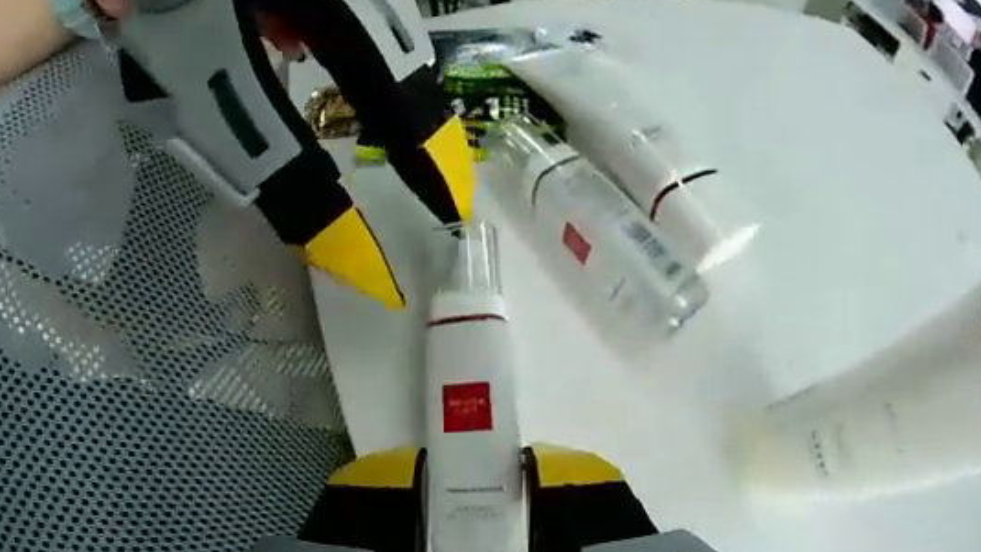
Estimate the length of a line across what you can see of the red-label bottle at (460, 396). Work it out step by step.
True size ≈ 2.7 cm
Edges: (425, 398), (513, 395)
Size in pixels = √((513 - 425)² + (398 - 395)²) = 88 px
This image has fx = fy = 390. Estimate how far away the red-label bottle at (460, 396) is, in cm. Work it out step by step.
Depth = focal length × true size / size in pixels = 390 × 2.7 / 88 = 12.0 cm
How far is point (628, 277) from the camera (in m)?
0.14
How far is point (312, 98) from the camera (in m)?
0.24
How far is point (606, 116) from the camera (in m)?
0.18
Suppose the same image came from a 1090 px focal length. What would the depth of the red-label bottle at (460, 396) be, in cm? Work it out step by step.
Depth = focal length × true size / size in pixels = 1090 × 2.7 / 88 = 33.4 cm
